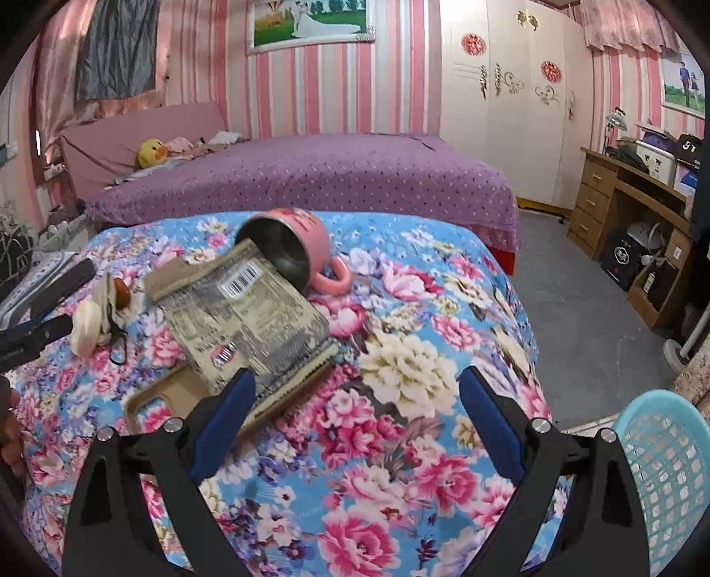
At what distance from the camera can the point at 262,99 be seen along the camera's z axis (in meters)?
2.232

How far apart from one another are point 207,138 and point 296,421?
114.85 inches

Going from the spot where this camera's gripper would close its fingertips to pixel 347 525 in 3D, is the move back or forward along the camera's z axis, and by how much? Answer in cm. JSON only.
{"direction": "back", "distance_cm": 3.5}

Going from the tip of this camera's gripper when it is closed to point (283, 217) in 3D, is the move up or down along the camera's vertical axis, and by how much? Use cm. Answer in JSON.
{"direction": "up", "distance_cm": 9.4}

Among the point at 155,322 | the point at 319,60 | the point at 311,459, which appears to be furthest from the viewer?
the point at 319,60

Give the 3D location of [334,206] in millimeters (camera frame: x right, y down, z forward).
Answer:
(-71, -284, 885)

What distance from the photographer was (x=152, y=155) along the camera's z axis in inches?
51.56

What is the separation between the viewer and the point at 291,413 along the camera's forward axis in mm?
151

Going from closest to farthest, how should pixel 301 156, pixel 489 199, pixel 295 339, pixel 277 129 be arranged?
pixel 295 339
pixel 489 199
pixel 301 156
pixel 277 129

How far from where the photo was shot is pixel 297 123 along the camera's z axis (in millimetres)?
2397

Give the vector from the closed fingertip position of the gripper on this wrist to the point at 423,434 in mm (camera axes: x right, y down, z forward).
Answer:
(37, 44, 6)

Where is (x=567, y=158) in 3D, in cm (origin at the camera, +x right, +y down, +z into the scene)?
(194.1, -121.8, 171.9)

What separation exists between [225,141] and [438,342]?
2866 mm

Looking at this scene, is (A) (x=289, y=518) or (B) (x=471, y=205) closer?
(A) (x=289, y=518)

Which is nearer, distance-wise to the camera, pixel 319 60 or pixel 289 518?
pixel 289 518

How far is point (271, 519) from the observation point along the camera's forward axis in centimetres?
9.6

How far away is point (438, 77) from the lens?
1.693 meters

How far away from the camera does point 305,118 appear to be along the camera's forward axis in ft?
7.766

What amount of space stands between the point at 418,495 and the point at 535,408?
0.096 m

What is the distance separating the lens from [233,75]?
203.2 centimetres

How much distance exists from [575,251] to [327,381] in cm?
204.5

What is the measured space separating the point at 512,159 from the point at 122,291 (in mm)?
2556

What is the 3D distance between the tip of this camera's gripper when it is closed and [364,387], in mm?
40

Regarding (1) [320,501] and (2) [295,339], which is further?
(2) [295,339]

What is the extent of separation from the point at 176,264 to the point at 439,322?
0.260m

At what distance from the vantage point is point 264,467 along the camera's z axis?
0.405 ft

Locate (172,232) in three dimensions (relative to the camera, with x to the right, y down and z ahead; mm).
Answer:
(-284, -92, 350)
